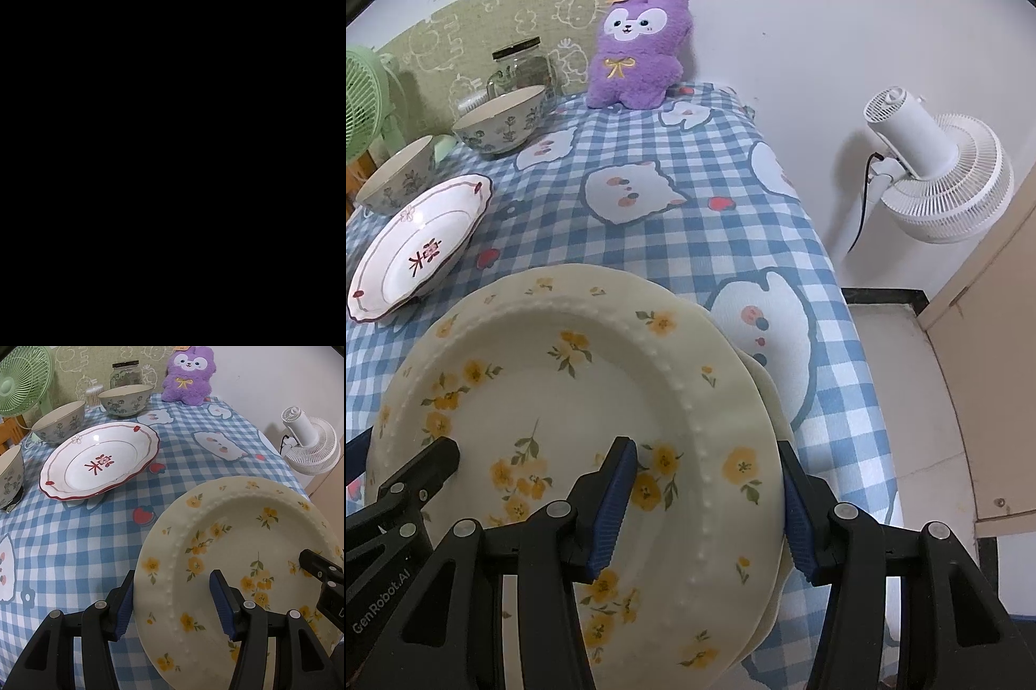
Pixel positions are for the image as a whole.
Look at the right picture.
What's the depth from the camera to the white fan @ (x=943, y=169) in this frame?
roughly 353 mm
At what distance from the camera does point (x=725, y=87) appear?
roughly 415 mm
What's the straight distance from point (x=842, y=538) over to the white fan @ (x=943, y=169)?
roughly 575 mm
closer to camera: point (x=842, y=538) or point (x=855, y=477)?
point (x=842, y=538)
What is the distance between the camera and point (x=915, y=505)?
roughly 768 mm
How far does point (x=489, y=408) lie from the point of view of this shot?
roughly 137 mm
